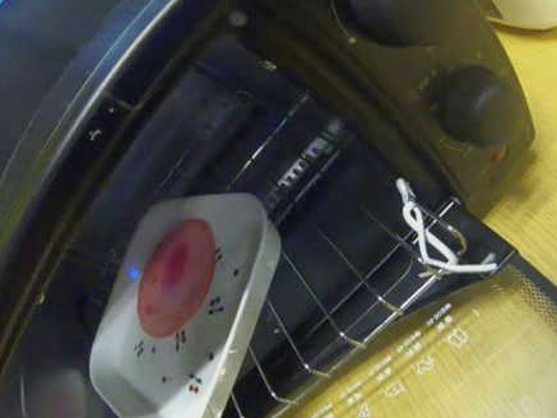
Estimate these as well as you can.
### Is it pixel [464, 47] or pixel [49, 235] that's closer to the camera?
Pixel [49, 235]

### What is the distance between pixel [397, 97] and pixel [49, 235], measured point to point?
11.9 cm

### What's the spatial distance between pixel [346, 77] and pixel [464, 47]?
5.3 cm

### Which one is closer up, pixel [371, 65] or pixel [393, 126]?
Pixel [371, 65]

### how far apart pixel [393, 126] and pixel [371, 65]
2.9 cm

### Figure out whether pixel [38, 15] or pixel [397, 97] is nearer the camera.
Pixel [397, 97]

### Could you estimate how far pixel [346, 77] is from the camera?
12.2 cm

